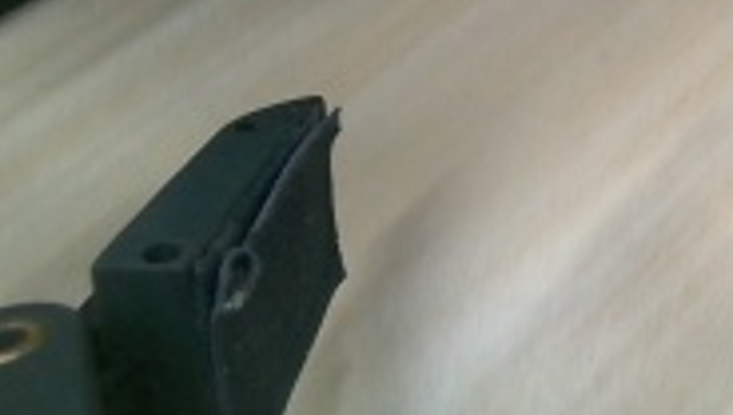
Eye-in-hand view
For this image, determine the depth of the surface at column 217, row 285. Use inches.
About 2.8 in
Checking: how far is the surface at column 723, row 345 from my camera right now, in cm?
About 11.4 cm
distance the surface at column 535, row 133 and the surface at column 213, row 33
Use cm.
About 5.4 cm
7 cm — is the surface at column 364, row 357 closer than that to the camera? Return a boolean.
False
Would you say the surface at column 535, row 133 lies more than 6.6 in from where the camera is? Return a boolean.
False
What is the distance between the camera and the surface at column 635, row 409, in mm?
About 112 mm
